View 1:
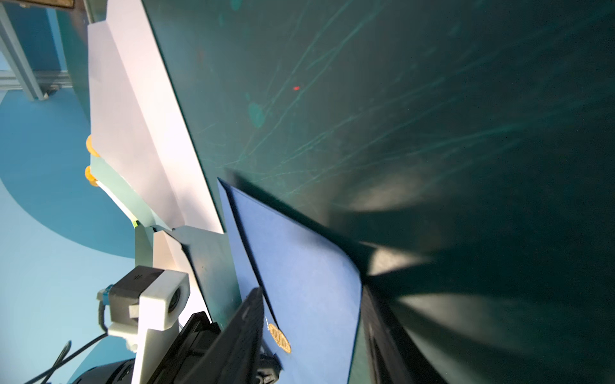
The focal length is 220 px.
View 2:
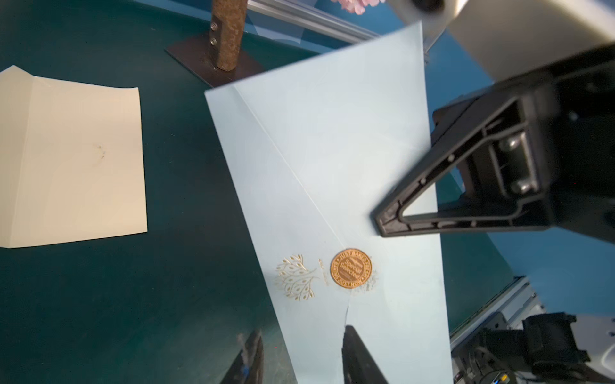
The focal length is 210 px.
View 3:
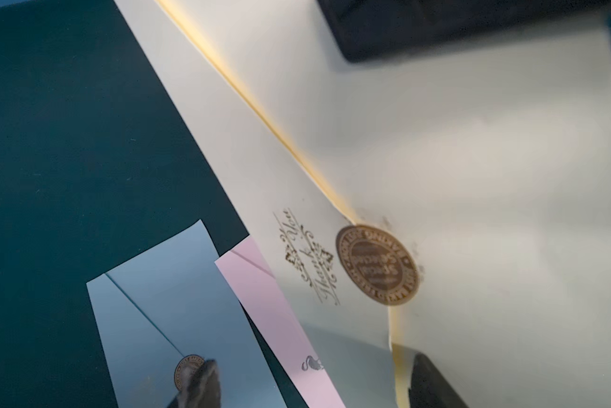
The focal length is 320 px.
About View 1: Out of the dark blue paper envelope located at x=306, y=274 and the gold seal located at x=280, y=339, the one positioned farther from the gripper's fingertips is the gold seal.
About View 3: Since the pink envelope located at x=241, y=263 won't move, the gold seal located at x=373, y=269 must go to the left in the image to meet it.
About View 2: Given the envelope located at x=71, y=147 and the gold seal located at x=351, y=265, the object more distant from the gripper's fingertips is the envelope.
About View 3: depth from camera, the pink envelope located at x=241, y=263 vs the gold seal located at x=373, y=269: farther
